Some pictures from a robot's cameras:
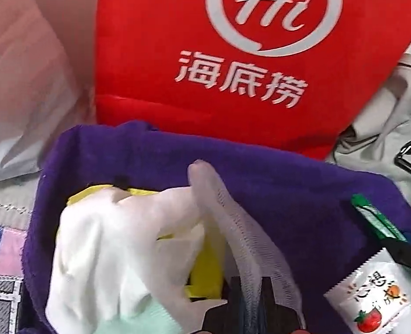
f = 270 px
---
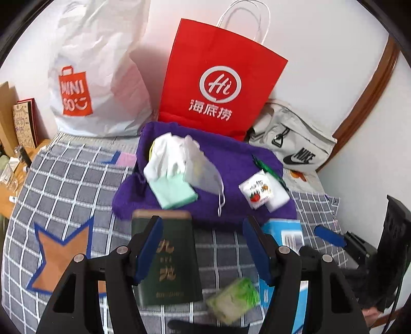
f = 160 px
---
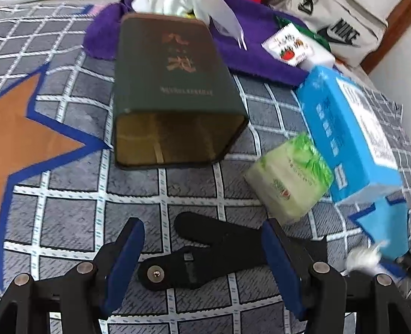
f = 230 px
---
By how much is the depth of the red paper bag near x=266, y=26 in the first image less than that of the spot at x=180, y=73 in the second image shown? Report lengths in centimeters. 10.1 centimeters.
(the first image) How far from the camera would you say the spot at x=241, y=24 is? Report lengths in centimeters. Approximately 15.8 centimeters.
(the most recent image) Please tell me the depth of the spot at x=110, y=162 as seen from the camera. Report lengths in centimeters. Approximately 15.1 centimeters.
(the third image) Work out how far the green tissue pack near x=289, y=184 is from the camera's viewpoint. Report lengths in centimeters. Approximately 16.8 centimeters.
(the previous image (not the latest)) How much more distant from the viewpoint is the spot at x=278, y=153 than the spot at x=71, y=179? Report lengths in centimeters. Approximately 19.0 centimeters.
